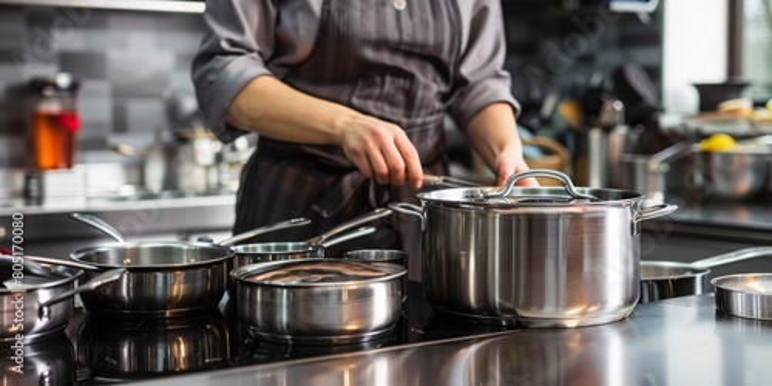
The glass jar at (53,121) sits 390 cm from the camera.
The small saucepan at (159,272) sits 180 cm from the camera.
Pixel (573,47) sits 482 cm from the camera.
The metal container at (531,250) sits 176 cm from the camera.
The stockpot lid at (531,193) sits 195 cm from the camera.
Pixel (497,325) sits 182 cm from the camera.
